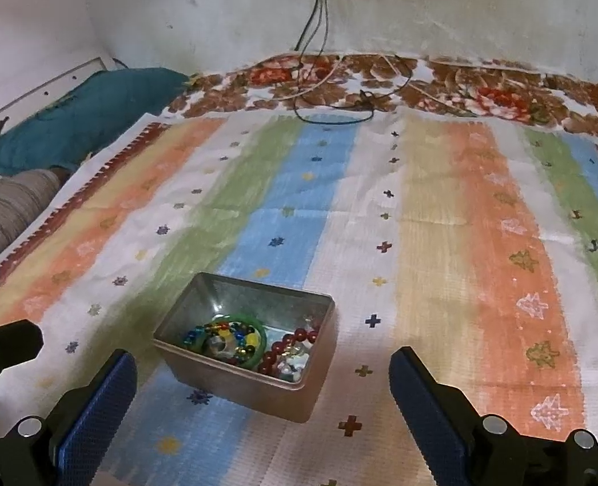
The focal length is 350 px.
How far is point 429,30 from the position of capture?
0.849 meters

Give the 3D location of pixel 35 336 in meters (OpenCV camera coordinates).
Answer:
(-0.105, 0.037, 0.108)

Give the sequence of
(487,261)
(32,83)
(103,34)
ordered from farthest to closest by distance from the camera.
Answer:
(103,34)
(32,83)
(487,261)

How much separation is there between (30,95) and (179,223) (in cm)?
90.9

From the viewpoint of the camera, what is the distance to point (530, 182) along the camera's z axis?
510mm

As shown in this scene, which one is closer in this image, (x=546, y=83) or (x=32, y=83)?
(x=546, y=83)

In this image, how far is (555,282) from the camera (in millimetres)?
345

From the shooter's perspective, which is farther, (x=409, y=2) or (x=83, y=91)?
(x=83, y=91)

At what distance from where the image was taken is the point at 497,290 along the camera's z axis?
352mm

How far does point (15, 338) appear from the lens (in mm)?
100

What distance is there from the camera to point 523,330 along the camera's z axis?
0.307 meters

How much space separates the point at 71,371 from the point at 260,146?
0.542 m

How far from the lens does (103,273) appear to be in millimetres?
448

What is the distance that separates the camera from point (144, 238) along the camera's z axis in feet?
1.644

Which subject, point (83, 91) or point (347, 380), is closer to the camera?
point (347, 380)

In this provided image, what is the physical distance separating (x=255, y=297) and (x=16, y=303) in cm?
40.1

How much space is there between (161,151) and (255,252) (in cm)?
47.4

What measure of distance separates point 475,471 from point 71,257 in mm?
593

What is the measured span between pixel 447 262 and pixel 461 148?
328 mm

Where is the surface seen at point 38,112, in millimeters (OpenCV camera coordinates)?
(-812, -432, 836)

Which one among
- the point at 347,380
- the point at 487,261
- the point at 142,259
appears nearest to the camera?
the point at 347,380

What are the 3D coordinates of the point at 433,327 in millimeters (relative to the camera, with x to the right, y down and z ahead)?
(135, 83, 326)

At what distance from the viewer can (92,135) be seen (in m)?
0.789
